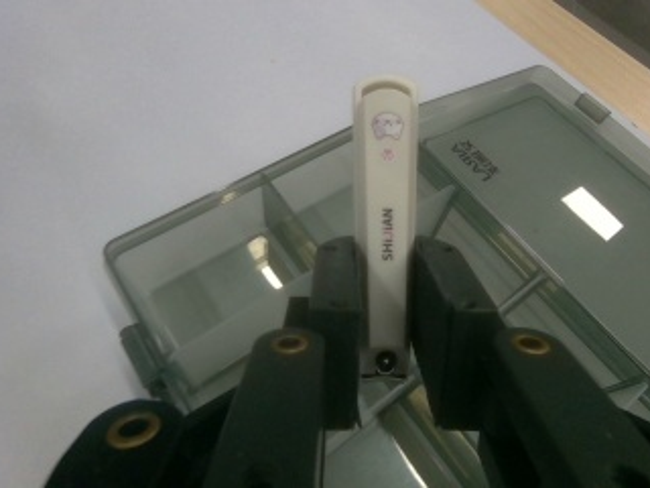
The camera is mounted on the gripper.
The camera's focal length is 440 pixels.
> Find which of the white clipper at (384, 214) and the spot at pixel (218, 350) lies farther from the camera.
The spot at pixel (218, 350)
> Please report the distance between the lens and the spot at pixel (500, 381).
0.063 metres
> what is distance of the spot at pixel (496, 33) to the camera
0.300 metres
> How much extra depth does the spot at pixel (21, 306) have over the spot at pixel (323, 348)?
0.116 metres
